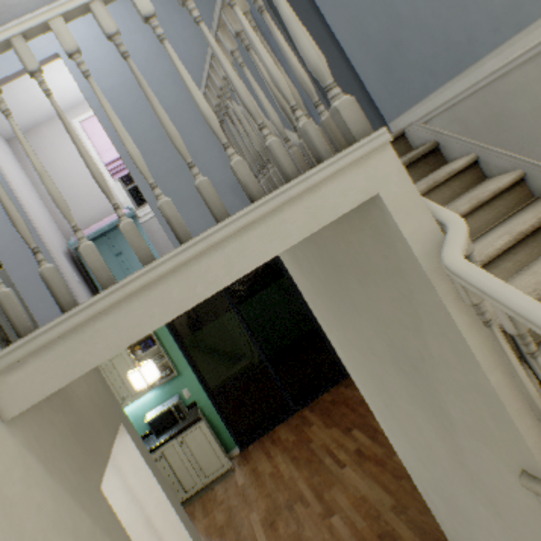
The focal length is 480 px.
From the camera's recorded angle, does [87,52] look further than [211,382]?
No

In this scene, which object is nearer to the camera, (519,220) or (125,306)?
(125,306)

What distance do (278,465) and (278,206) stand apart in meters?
5.22

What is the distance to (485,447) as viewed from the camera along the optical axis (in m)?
1.94

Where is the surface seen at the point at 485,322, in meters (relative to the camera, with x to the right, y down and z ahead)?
(0.63, 0.15, 1.47)

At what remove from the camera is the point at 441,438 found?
7.69ft

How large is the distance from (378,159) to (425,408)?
130cm

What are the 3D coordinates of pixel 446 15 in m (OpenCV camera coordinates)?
(0.91, -1.33, 2.48)

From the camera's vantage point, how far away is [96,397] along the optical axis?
230cm

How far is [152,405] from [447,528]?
449 cm

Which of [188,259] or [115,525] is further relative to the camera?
[115,525]

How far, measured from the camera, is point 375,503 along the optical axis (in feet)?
14.6

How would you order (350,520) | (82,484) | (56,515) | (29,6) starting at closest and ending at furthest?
(56,515)
(82,484)
(29,6)
(350,520)

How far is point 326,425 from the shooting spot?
6319mm

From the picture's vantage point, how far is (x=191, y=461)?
20.7ft

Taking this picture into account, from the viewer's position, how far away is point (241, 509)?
5553mm

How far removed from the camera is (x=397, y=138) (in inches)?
133

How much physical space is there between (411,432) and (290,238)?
5.72 ft

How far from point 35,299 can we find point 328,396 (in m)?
4.48

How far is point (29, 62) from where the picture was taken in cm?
134

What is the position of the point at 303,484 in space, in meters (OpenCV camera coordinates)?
(0.34, 2.24, 5.35)

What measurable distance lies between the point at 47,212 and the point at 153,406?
2969 mm

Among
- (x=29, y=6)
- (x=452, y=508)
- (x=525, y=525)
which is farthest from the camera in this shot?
(x=29, y=6)
